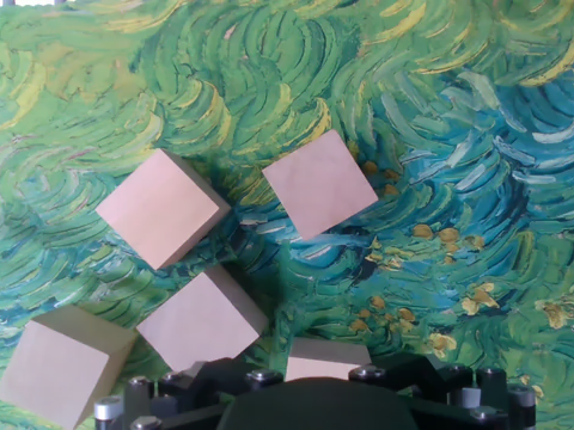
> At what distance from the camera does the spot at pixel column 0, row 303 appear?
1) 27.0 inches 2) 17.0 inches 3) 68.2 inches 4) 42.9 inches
2
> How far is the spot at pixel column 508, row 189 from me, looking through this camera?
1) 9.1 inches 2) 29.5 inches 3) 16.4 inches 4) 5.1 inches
3
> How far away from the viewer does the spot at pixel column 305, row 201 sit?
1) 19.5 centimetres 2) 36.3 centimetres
2
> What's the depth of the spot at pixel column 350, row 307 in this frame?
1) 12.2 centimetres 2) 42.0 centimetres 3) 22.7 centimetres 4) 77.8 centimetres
2
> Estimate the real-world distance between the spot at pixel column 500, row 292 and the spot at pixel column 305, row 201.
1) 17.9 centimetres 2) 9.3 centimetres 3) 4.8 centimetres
1
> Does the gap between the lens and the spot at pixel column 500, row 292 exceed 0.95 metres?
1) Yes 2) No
2
